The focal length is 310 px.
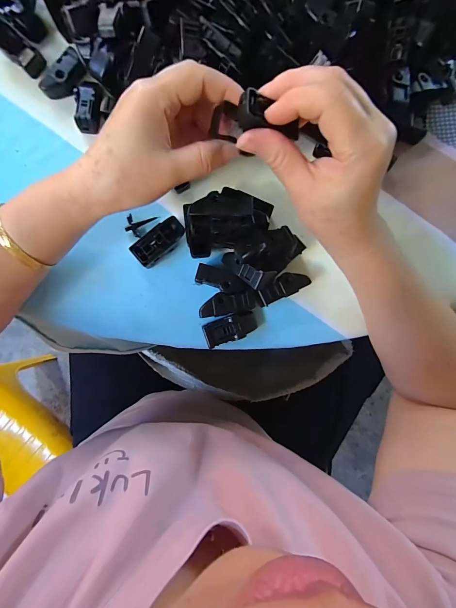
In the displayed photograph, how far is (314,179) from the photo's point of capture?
0.192 m

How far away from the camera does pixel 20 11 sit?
276mm

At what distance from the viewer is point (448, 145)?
0.319 metres

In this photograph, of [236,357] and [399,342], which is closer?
[399,342]

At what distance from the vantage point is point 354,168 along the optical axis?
0.175 metres

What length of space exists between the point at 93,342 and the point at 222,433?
171 millimetres

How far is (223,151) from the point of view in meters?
0.210

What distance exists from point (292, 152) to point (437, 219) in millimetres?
218

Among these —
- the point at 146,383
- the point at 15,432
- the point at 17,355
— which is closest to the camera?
the point at 146,383

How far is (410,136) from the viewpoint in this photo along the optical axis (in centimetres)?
29.8

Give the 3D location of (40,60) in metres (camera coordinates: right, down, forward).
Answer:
(-0.172, -0.223, 0.281)

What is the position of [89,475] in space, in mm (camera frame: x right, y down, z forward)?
(-96, 119, 213)

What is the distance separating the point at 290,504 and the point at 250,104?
277 millimetres

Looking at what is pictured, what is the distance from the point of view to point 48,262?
23.2 centimetres

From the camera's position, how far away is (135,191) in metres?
0.198

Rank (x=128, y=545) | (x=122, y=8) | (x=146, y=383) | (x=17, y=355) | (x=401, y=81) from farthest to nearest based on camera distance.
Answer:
(x=17, y=355)
(x=146, y=383)
(x=401, y=81)
(x=122, y=8)
(x=128, y=545)

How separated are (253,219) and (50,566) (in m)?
0.253

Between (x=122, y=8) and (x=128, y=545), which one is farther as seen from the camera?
(x=122, y=8)

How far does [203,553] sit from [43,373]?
103.7 centimetres

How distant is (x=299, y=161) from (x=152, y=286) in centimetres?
16.3

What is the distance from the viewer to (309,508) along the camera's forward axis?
0.760 feet

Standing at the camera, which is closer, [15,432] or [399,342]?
[399,342]

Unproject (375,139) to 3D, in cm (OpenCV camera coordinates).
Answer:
(8.0, -8.9, 16.6)
